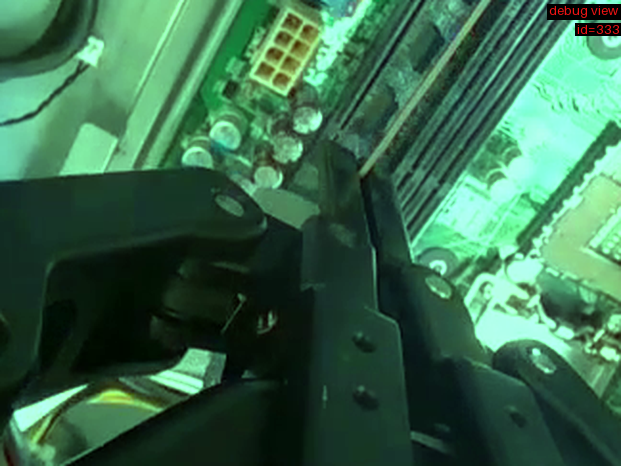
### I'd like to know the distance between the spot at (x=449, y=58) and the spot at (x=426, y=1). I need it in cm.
about 1.5 centimeters

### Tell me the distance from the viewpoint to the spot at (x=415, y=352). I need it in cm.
about 10.8 centimeters

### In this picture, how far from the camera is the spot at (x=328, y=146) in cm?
about 15.5 centimeters

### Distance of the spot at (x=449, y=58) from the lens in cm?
about 17.7 centimeters

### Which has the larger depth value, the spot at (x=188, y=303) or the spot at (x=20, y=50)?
the spot at (x=20, y=50)

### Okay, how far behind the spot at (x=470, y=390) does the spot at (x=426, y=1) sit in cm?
about 7.7 centimeters

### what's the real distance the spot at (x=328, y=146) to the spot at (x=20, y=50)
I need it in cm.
about 9.4 centimeters

